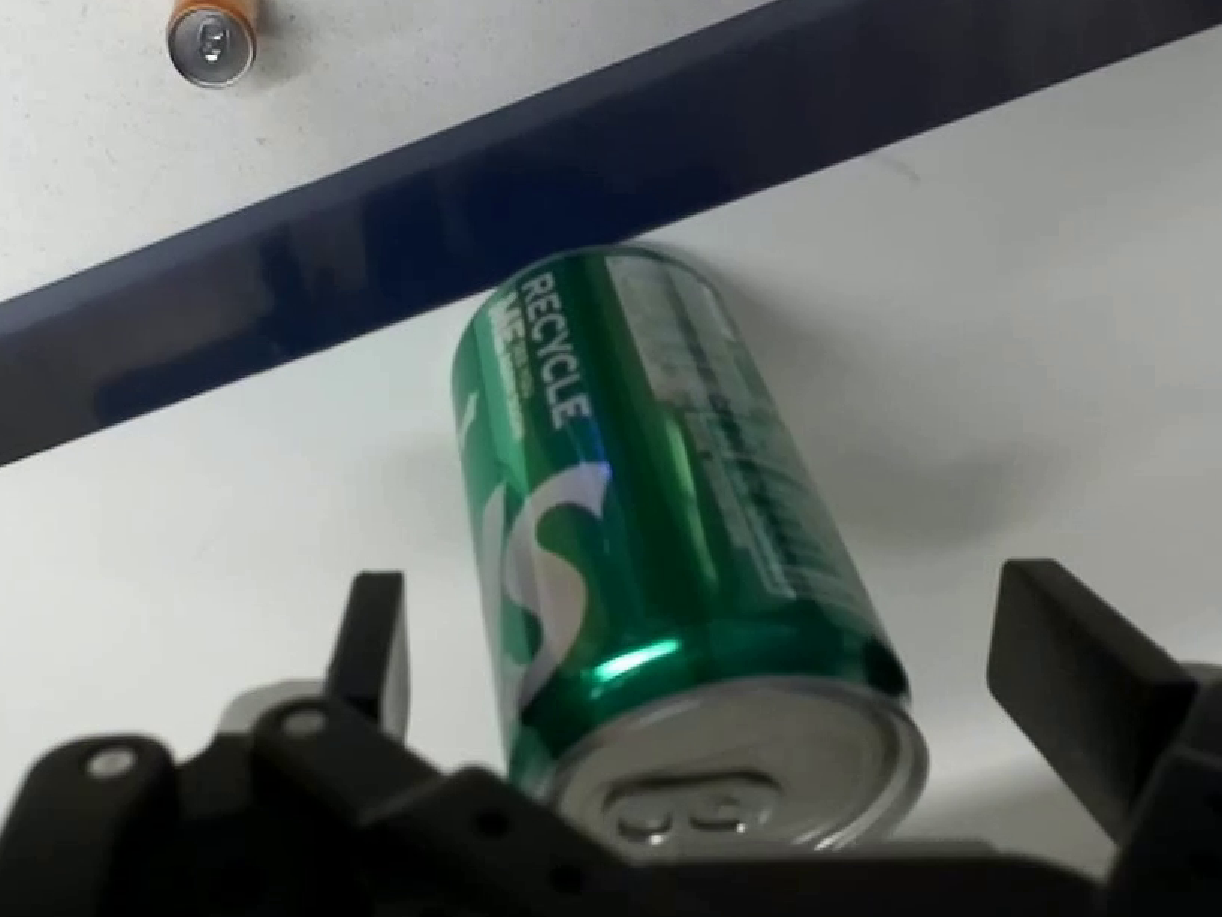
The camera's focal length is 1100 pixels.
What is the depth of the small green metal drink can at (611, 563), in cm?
16.4
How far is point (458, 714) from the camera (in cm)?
27.9
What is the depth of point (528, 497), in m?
0.17
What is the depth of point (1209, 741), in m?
0.11
